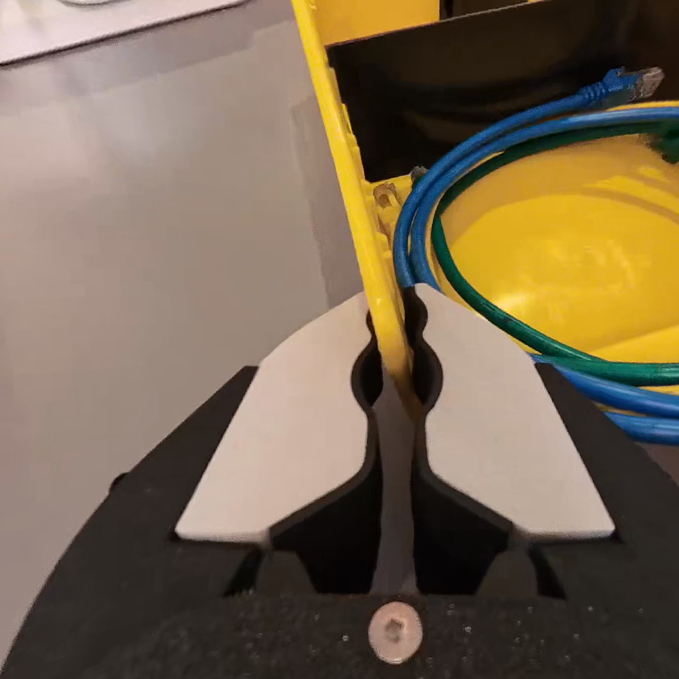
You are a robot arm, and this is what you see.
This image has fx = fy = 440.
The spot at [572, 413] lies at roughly 77 mm from the camera.
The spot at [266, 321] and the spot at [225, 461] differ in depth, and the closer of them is the spot at [225, 461].
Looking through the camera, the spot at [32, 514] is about 196 mm away.
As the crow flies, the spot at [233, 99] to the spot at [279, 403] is 290 mm.
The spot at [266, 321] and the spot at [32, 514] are 118 mm apart.
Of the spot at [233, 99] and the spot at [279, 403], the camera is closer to the spot at [279, 403].
